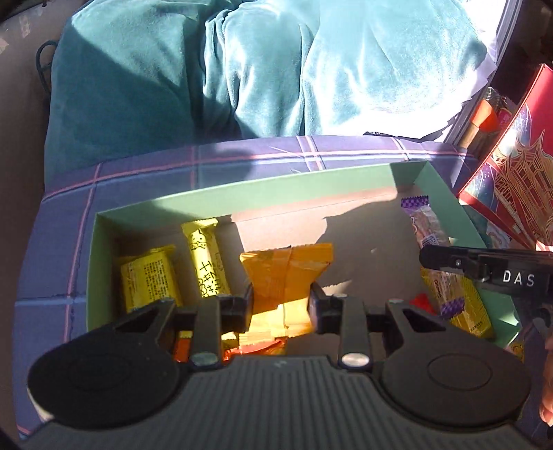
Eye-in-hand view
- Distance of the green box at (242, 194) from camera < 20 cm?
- No.
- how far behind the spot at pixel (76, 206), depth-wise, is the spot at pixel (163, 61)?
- 6.1 cm.
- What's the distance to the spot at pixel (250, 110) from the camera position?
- 42.0 cm.
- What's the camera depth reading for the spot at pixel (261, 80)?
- 37.5 cm.
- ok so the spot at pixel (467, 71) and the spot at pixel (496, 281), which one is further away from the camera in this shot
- The spot at pixel (467, 71).
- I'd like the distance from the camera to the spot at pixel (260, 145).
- 34.2 cm.
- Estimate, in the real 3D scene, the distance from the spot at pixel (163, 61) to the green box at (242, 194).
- 28.8 cm.
